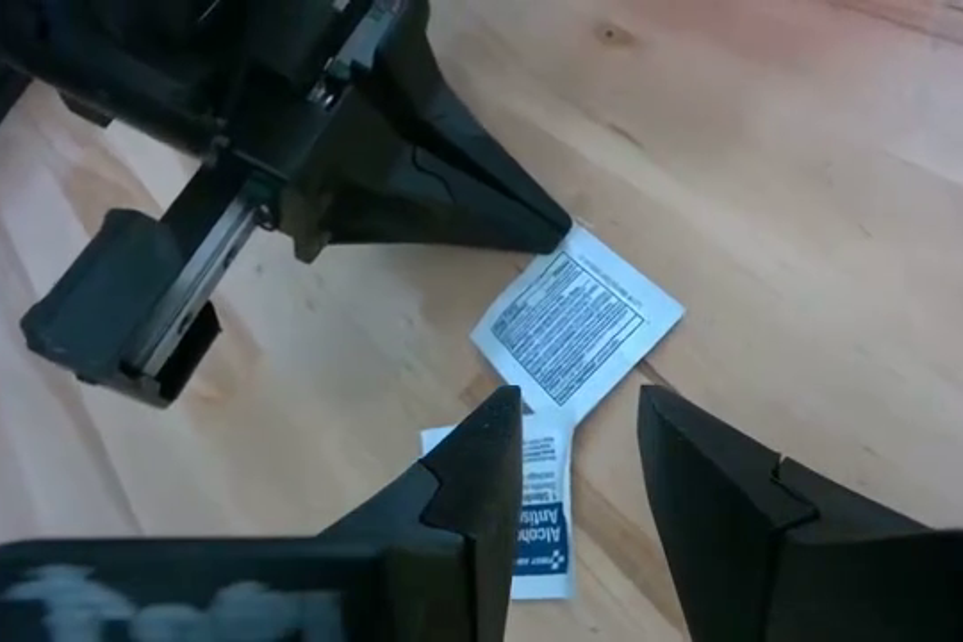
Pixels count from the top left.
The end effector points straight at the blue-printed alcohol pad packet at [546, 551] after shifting 8 mm left and 61 mm down.
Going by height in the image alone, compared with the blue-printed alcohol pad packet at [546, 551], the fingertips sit higher.
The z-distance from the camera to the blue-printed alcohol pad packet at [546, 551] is 161 mm.
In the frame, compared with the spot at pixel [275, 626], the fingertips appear higher.
